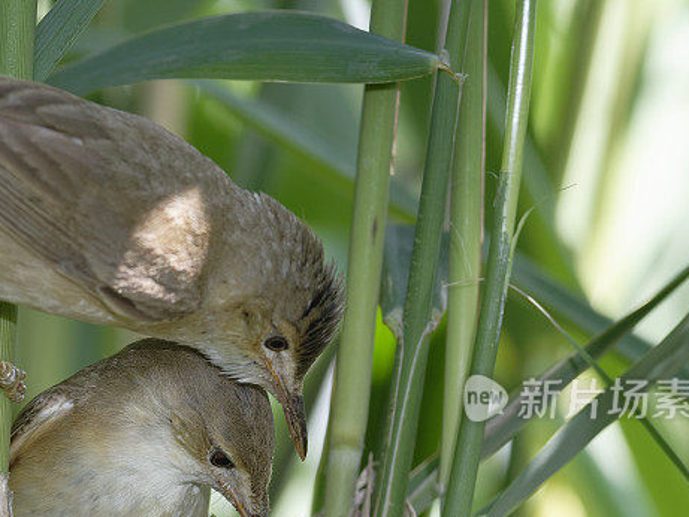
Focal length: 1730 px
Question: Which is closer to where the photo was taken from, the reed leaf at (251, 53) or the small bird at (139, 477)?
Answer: the reed leaf

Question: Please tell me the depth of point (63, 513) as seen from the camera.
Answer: 32.0 centimeters

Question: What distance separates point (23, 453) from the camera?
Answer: 32.5 centimeters

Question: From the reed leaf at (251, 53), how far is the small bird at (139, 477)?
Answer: 10.5 centimeters

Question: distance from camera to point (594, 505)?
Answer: 33.3 centimeters

